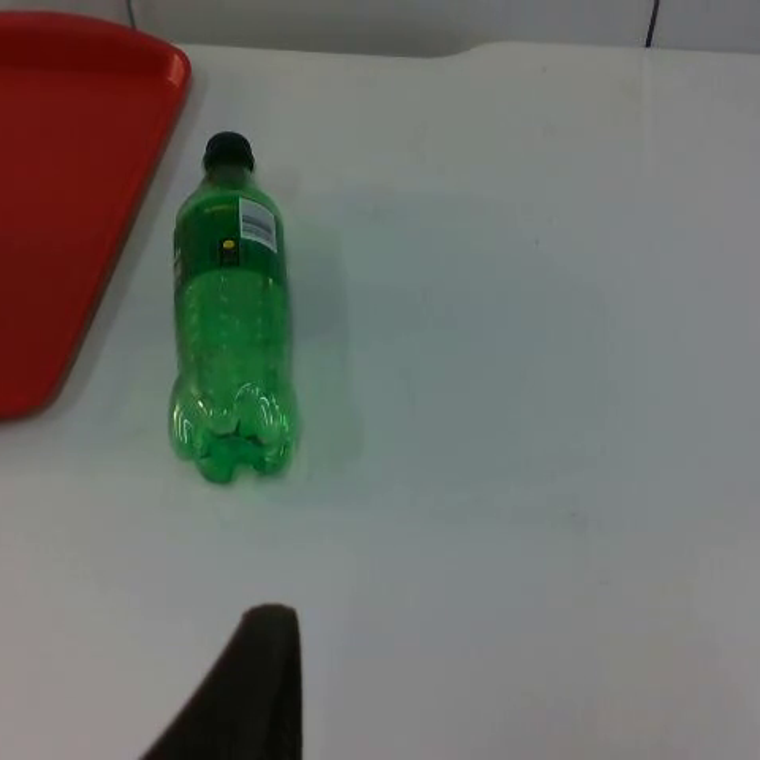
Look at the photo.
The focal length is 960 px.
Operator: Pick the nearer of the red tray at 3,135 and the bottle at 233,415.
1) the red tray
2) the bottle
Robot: 2
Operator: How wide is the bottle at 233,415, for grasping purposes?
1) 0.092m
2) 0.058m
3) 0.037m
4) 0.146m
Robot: 2
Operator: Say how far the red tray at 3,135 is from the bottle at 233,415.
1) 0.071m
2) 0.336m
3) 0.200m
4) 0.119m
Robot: 2
